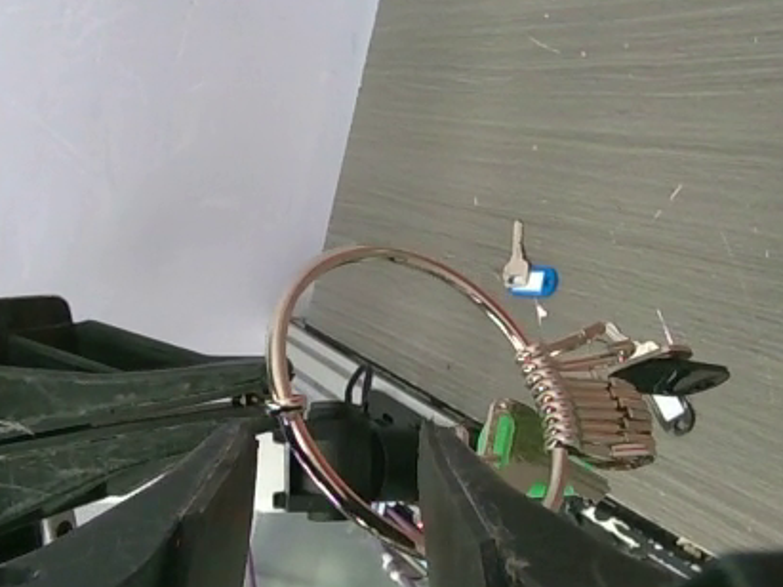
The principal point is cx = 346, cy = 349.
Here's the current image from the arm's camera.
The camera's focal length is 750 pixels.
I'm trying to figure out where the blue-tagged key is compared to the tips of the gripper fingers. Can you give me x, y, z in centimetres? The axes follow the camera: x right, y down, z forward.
(14.5, -6.7, 40.0)
